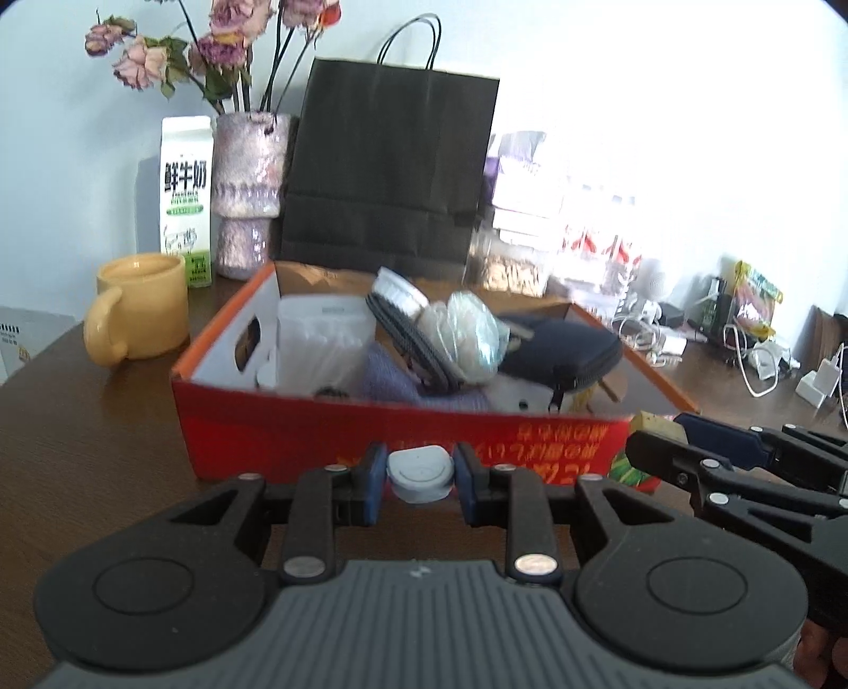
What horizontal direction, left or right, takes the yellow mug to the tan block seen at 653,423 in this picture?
right
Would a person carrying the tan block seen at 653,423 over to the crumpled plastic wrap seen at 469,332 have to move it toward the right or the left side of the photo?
left
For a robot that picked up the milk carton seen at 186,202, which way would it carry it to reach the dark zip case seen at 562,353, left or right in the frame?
right
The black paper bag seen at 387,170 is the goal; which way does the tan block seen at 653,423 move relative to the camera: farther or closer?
farther
